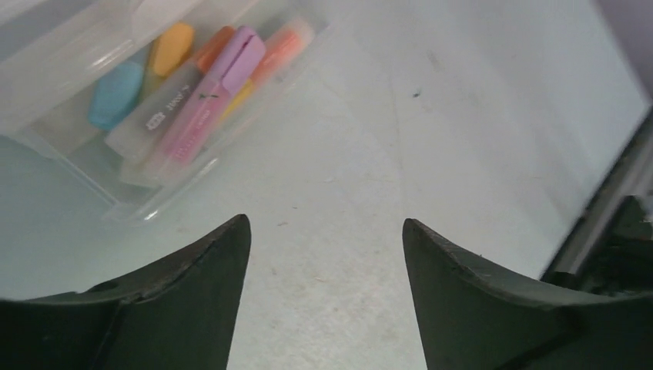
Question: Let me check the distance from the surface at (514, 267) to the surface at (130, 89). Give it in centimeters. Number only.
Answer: 39.4

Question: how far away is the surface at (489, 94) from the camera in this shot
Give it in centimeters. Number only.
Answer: 37.3

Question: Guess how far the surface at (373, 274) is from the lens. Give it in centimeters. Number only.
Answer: 29.3

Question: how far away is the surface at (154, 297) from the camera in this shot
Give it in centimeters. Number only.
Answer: 6.9

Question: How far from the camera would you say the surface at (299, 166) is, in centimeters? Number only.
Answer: 27.7

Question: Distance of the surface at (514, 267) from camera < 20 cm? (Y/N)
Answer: N.

